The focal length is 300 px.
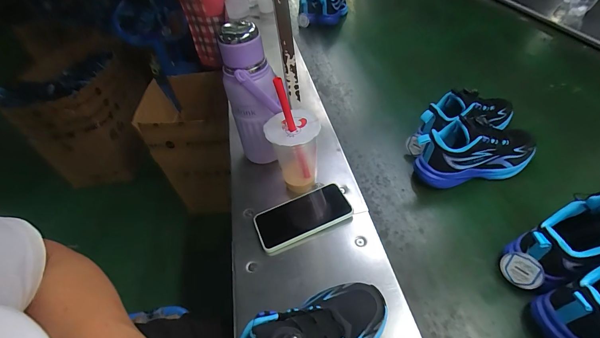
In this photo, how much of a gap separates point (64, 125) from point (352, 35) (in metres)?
1.454

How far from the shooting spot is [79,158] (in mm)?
1717

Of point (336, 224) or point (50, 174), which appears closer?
point (336, 224)

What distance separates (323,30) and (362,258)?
95.0cm

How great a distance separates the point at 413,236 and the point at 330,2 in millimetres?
945

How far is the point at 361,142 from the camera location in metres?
0.658

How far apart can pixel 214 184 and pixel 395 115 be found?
2.869ft

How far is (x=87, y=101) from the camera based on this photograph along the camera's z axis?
1.441m

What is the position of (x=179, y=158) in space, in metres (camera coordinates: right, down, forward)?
(-0.495, -0.045, 1.226)

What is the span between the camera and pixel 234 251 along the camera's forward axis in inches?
19.34

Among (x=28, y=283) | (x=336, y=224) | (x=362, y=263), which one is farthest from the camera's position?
(x=336, y=224)

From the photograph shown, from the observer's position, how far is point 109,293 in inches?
11.23

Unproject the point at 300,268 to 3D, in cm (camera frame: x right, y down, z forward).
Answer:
(0.1, 15.2, 45.7)

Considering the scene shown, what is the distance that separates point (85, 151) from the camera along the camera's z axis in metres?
1.698

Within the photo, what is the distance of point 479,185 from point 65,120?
5.855 ft

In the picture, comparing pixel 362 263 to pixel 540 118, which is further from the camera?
pixel 540 118

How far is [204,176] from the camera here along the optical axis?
4.233ft

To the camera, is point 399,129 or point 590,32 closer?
point 399,129

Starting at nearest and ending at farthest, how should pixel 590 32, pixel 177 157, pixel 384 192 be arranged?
pixel 384 192 < pixel 590 32 < pixel 177 157

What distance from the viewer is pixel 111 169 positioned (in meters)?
1.783

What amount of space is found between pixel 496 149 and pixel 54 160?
212.8 centimetres

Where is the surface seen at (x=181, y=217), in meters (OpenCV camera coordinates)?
(-0.577, 0.238, 1.448)

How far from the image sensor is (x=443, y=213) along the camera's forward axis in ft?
1.726
